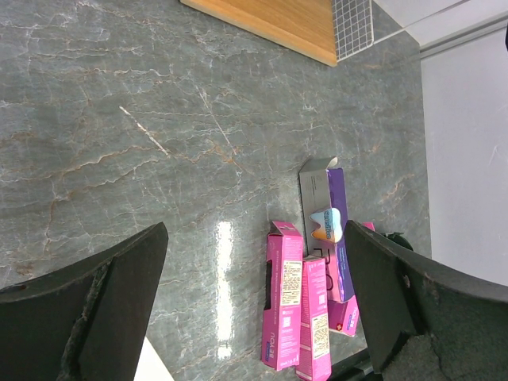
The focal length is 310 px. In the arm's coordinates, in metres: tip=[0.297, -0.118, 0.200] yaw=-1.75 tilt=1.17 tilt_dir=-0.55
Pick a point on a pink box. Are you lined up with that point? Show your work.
Pink box: at (314, 367)
Going straight down, the gripper lands at: (125, 235)
Error right in the picture ≈ 0.243 m
Error up in the picture ≈ -0.168 m
Picture right, in the arm's axes = (cos(yaw), sin(yaw)) = (cos(-1.75), sin(-1.75)) = (-0.178, -0.984)
Picture up, in the arm's axes = (-sin(yaw), cos(yaw)) = (0.984, -0.178)
Move = error right * picture right + error up * picture up = 0.243 * (-0.178, -0.984) + (-0.168) * (0.984, -0.178) = (-0.209, -0.209) m
New position = tip + move = (0.297, -0.118) + (-0.209, -0.209) = (0.088, -0.327) m
Length of the move = sqrt((-0.209)^2 + (-0.209)^2) = 0.296 m
Lined up (within 0.02 m)? 0.296 >= 0.02, so no
